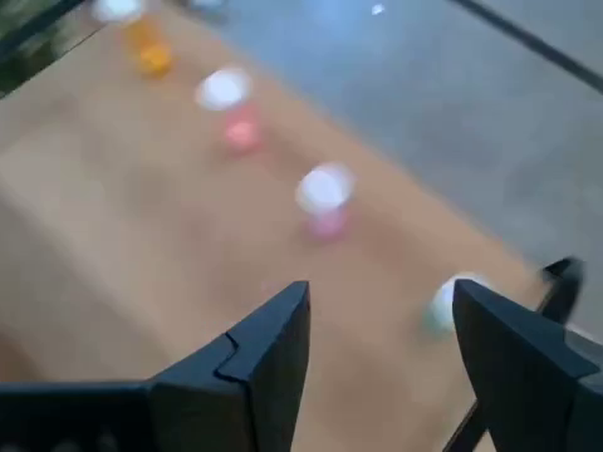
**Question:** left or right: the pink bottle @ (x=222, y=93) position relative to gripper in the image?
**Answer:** left

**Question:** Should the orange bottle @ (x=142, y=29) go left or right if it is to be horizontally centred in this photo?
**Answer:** right

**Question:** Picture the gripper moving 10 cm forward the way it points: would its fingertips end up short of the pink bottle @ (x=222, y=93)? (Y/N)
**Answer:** Y

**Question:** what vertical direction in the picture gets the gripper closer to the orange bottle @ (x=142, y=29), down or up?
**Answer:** up

